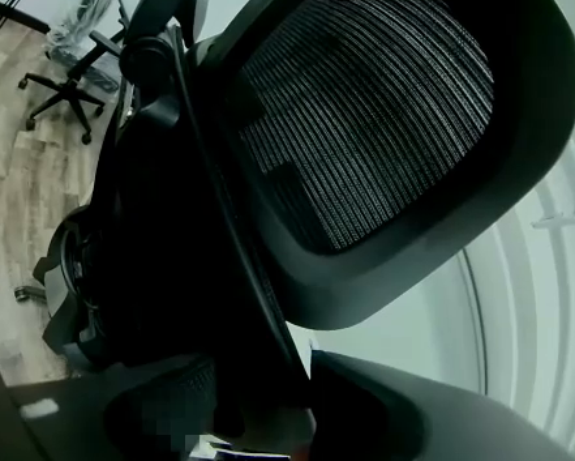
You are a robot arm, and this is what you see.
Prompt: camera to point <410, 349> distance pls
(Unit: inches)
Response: Its depth is about 39.2 inches.

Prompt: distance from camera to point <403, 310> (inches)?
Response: Depth: 41.0 inches.

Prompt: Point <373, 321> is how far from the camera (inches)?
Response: Roughly 42.3 inches.

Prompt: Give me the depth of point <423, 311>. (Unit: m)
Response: Looks like 1.011 metres.

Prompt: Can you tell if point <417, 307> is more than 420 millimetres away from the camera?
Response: yes

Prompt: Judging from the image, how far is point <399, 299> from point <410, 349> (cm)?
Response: Just about 33.5 centimetres.

